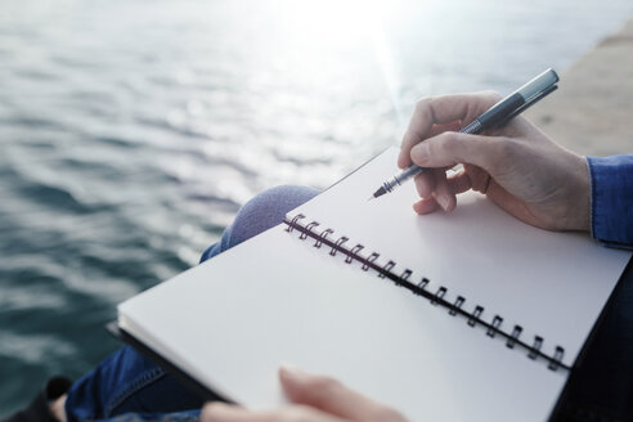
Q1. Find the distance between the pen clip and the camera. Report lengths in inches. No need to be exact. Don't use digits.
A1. twenty inches

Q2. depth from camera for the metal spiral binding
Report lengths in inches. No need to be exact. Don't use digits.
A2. seventeen inches

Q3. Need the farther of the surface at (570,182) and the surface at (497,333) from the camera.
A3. the surface at (570,182)

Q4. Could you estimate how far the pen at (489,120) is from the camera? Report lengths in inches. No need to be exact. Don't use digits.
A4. twenty inches

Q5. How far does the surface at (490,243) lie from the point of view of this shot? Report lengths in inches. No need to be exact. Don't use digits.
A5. nineteen inches

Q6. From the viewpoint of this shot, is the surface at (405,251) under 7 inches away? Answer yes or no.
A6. no

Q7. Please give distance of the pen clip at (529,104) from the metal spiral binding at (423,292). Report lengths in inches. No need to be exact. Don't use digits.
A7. six inches

